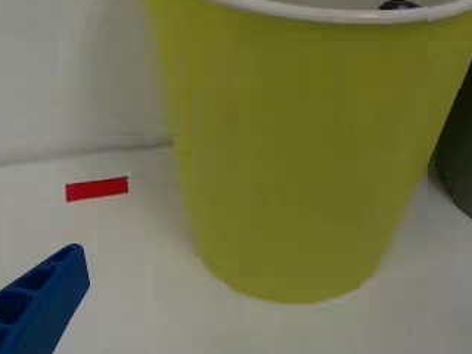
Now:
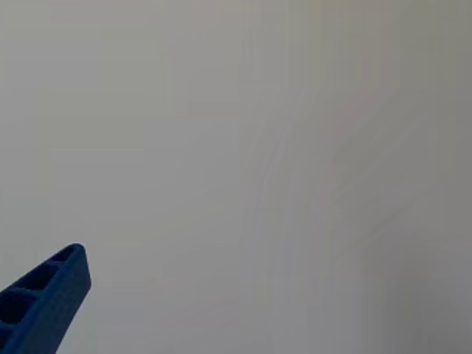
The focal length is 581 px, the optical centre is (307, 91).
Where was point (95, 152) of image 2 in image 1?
out of view
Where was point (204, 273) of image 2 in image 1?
out of view
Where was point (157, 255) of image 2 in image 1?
out of view
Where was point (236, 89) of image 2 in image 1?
out of view
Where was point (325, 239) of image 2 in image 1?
out of view
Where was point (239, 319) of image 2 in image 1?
out of view
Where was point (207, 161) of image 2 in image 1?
out of view
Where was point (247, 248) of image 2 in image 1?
out of view
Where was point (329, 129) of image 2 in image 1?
out of view
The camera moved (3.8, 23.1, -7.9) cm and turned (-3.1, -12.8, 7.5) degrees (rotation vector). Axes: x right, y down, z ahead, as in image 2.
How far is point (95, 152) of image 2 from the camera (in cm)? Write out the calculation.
In image 1: out of view, so can't triangulate
Estimated depth: about 32.2 cm
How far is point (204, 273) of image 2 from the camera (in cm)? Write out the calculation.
In image 1: out of view, so can't triangulate
Estimated depth: about 24.8 cm
